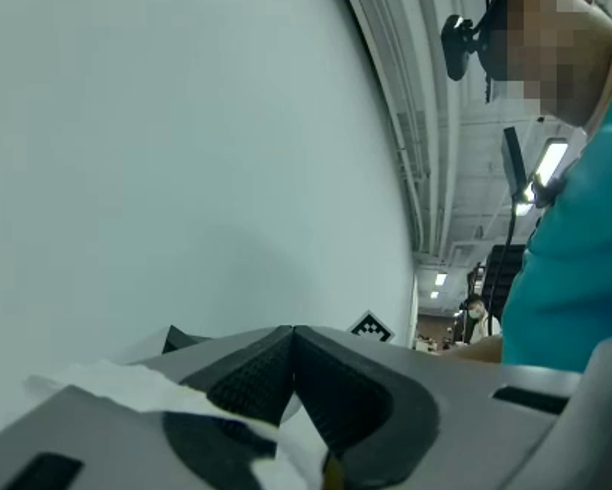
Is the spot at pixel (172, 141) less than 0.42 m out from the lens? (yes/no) yes
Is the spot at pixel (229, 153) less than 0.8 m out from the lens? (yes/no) yes
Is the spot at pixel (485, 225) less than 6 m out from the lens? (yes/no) yes
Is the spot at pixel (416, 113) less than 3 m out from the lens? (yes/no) yes
